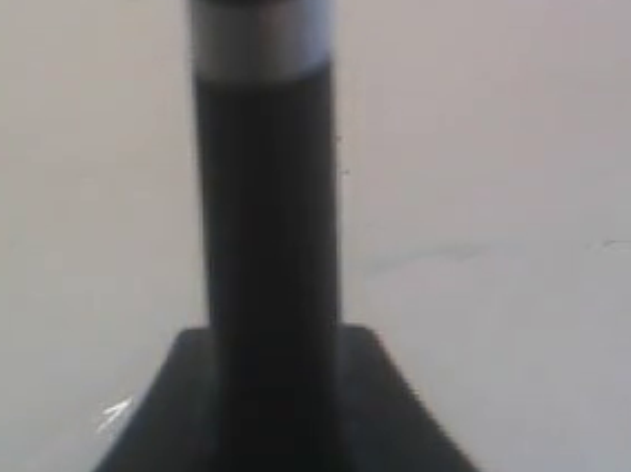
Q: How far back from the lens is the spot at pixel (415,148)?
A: about 47.5 cm
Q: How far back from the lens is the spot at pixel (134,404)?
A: about 38.8 cm
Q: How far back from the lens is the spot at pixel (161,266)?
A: about 44.2 cm
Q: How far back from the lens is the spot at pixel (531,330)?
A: about 39.3 cm
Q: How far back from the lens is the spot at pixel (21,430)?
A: about 38.9 cm
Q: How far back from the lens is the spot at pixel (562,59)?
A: about 50.9 cm
